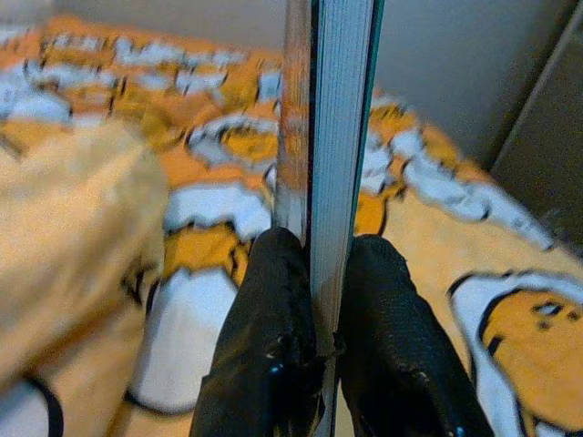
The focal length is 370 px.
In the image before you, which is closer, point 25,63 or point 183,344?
point 183,344

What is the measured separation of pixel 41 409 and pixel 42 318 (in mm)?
46

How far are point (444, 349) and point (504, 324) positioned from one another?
0.281 metres

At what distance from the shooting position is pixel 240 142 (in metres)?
0.534

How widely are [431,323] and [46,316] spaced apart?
0.708ft

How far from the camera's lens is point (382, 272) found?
72 mm

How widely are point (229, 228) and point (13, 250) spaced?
0.167 meters

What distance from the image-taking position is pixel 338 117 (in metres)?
0.067

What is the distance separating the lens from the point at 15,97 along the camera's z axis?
0.543 meters

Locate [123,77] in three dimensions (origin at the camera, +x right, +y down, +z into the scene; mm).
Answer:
(-322, -269, 706)

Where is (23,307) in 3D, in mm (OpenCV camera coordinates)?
(-146, 49, 201)

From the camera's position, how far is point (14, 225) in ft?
0.788

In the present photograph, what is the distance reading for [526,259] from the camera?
0.372 metres

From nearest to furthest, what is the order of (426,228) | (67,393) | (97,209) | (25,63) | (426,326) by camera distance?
1. (426,326)
2. (67,393)
3. (97,209)
4. (426,228)
5. (25,63)

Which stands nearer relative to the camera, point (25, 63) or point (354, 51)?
point (354, 51)

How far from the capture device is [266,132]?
580 millimetres

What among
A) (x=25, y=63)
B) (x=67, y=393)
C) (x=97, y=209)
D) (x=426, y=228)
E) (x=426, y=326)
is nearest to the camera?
(x=426, y=326)

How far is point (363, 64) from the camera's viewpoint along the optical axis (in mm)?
65

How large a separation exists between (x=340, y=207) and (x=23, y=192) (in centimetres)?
28.6

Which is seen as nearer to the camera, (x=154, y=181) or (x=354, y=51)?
(x=354, y=51)

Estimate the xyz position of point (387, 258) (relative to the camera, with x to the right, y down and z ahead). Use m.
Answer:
(0.020, 0.008, 0.076)

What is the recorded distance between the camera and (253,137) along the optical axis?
0.556 meters

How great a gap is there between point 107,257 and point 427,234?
0.985 feet
